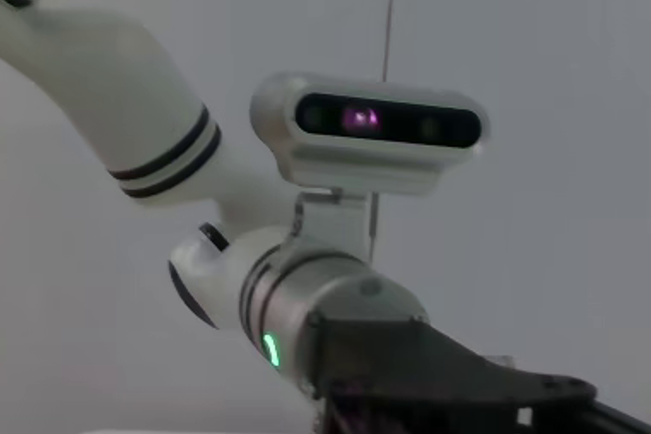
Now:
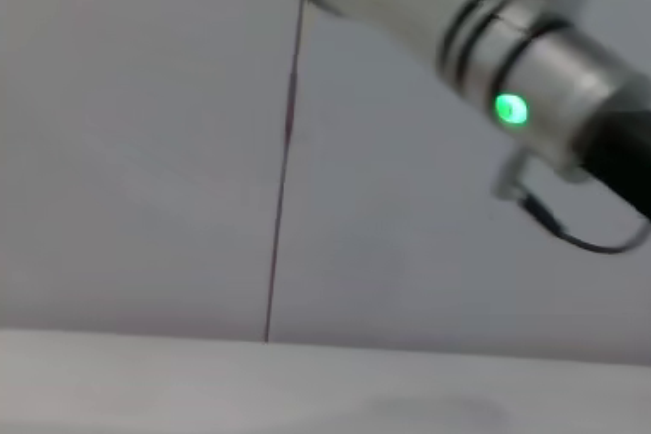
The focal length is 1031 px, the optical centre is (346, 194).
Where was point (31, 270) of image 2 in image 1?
[130, 370]
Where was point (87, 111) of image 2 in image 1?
[180, 215]
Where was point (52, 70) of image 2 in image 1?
hidden
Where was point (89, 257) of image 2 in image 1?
[185, 355]
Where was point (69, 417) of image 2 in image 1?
out of view
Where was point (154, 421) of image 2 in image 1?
out of view
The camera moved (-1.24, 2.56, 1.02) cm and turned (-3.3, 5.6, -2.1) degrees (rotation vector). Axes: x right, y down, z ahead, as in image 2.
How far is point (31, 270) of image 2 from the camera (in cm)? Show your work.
Match in image 1: (130, 370)
Lens distortion: small
With the camera's turn undone = (130, 370) rotated by (3.3, -5.6, 2.1) degrees = (19, 303)
Disparity in y = 303 − 270 = 33 px
Pixels from centre = 303 − 194 = 109 px
Depth = (focal length × move down − pixels from centre × move ahead) / disparity = (1031 × 2.56 − 109 × 1.02) / 33 = (2639.36 − 111.18) / 33 = 2528.18 / 33 = 76.6 cm
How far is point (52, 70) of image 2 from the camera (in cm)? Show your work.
Match in image 1: hidden, so can't triangulate
Estimated depth ≈ 75.0 cm
